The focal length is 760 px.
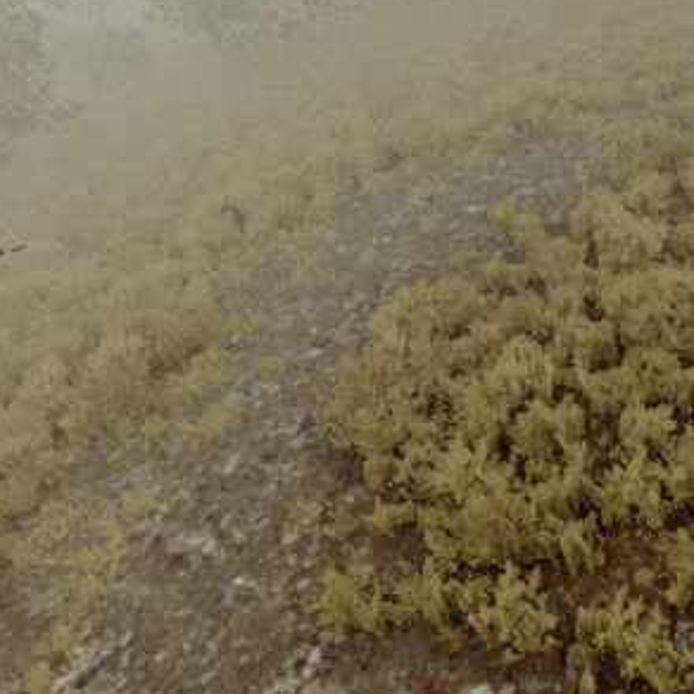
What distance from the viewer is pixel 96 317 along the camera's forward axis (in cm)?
1083

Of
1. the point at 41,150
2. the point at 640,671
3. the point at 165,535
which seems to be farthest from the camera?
the point at 41,150

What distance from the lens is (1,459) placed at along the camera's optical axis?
347 inches

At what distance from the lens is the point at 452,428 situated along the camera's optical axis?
7.02 meters

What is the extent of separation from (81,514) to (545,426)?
4449 mm

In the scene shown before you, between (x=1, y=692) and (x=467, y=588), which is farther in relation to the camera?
(x=1, y=692)

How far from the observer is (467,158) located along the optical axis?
40.2 ft

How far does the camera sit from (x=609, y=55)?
13.5 m

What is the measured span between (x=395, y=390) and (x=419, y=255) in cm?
326

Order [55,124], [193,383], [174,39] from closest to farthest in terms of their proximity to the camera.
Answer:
[193,383] → [55,124] → [174,39]

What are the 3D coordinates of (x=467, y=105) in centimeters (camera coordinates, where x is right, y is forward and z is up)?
(226, 1358, 454)

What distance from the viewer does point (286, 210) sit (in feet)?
40.5

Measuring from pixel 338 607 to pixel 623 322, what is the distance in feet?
11.4

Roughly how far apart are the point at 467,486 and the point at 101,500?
381 centimetres

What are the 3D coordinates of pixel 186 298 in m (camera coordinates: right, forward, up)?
(-1.97, 10.38, 0.72)

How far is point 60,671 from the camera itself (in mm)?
6529

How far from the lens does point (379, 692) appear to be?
5.28 m

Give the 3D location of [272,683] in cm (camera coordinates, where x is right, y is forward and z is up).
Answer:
(-42, 567, -219)

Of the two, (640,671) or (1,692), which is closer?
(640,671)

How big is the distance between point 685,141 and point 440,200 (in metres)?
3.68

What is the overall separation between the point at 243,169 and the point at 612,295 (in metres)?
8.46

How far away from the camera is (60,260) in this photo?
1316cm
